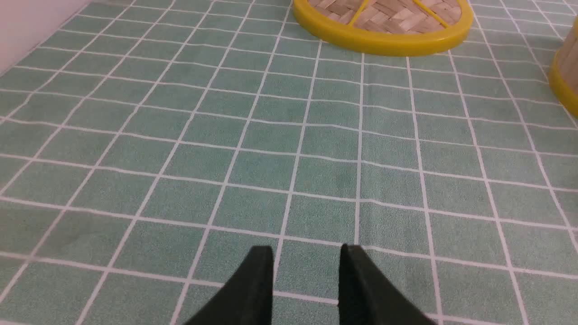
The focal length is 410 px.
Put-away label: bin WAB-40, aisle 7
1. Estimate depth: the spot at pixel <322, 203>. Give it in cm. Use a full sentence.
The z-distance from the camera to the spot at pixel <322, 203> is 28.7 cm.
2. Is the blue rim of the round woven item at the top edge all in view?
The rim is yellow, not blue, and it is cut off by the top edge of the photo.
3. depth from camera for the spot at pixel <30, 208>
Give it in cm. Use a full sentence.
The distance between the lens and the spot at pixel <30, 208> is 27.0 cm.
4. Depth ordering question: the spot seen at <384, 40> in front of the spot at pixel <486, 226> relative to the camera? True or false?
False.
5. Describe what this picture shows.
A gripper's two dark fingers point over a green surface with a pale grid, with yellow-rimmed woven items partly in view at the top and right edges.
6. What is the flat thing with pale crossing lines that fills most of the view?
A checked surface covering
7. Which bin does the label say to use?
The label says to use bin WAB-40.
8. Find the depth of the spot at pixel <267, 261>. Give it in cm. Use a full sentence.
The depth of the spot at pixel <267, 261> is 10.4 cm.
